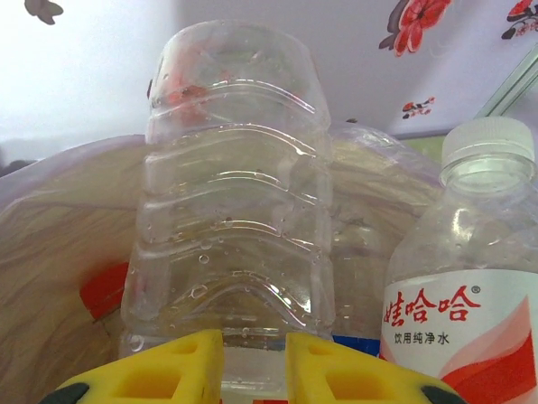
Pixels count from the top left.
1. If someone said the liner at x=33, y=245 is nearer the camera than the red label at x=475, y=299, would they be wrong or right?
Wrong.
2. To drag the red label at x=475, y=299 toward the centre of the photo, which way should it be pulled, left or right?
Left.
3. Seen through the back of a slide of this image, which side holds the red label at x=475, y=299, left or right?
Left.
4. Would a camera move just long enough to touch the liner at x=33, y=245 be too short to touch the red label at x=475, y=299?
No.
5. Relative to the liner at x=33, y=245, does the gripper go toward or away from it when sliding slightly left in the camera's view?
Toward.
